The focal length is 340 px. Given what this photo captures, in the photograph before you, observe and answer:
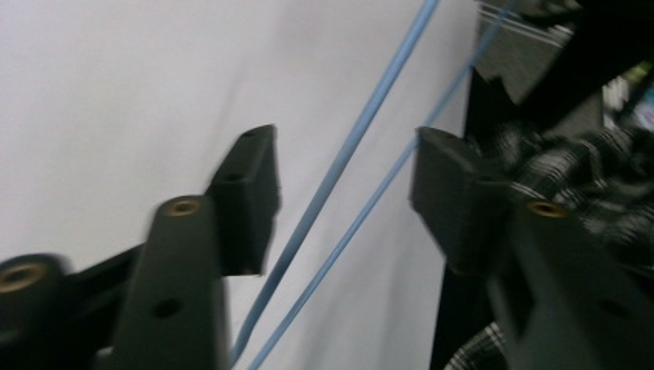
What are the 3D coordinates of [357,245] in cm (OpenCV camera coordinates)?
(2.1, 4.3, 23.6)

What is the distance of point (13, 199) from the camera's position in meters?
0.209

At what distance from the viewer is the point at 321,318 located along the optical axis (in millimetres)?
217

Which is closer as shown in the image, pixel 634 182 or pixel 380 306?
pixel 380 306

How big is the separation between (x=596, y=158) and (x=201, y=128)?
335 mm

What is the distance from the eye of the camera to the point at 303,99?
26.5 centimetres

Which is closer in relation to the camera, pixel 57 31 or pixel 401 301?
pixel 401 301

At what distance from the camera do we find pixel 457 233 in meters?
0.083

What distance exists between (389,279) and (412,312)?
26mm

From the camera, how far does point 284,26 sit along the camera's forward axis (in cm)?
28.4

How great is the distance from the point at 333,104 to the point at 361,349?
0.589 feet

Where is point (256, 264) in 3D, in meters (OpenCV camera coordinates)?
(-0.019, 0.021, 0.088)

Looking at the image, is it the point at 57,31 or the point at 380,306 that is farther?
the point at 57,31

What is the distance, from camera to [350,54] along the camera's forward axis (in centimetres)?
28.6

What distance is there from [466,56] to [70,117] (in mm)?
325

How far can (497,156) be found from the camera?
32.3 centimetres

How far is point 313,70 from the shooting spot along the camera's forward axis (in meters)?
0.275
